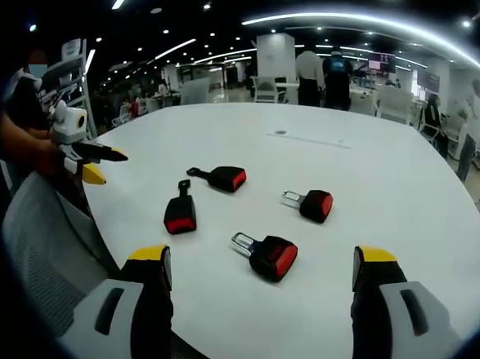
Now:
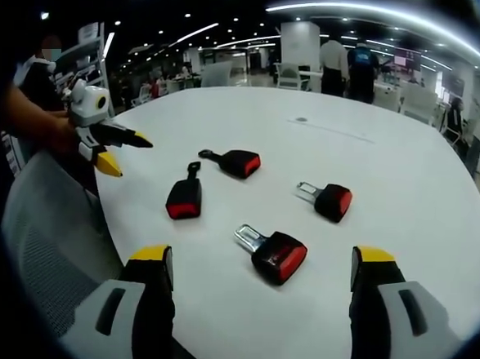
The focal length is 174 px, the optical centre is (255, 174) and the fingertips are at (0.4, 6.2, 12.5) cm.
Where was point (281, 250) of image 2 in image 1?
[275, 251]
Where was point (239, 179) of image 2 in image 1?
[228, 193]
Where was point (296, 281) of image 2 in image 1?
[291, 278]
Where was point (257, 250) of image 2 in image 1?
[253, 253]
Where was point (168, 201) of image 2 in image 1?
[165, 218]
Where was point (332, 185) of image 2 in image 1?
[314, 191]
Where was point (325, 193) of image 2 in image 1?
[308, 199]
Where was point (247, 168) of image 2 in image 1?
[234, 182]
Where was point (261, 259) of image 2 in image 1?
[258, 259]
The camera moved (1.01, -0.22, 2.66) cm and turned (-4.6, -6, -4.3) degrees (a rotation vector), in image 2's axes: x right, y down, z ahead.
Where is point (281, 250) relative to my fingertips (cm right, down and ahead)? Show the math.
Match in image 1: (275, 251)
Lens distortion: small
Corrected for the turn = (275, 251) rotated by (4.6, 6, 4.3) degrees = (288, 238)
Disparity in y = 238 - 250 = -12 px
Pixels from centre = 238 - 174 = 64 px
Depth = (focal length × move down - pixels from centre × move ahead) / disparity = (174 × (-0.22) - 64 × 2.66) / (-12) = (-38.28 - 170.24) / (-12) = -208.52 / (-12) = 17.4 cm
Right of the camera ≈ 2.8 cm
Down from the camera ≈ 8.3 cm
Offset = (right, down, depth) - fingertips = (2.8, 8.3, 17.4) - (0.4, 6.2, 12.5) = (2.4, 2.1, 4.9) cm
Would closing now pinch that exact spot? no
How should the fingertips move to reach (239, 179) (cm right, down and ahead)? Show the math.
Match in image 1: (228, 193)
Lens distortion: small
Corrected for the turn = (228, 193) rotated by (4.6, 6, 4.3) degrees = (246, 177)
Disparity in x = 246 - 239 = 7 px, too small to triangulate
Estimated depth ≈ 32.7 cm
Right of the camera ≈ -3.1 cm
Down from the camera ≈ 1.1 cm
Offset = (right, down, depth) - fingertips = (-3.1, 1.1, 32.7) - (0.4, 6.2, 12.5) = (-3.5, -5.1, 20.2) cm
Would closing now pinch that exact spot? no
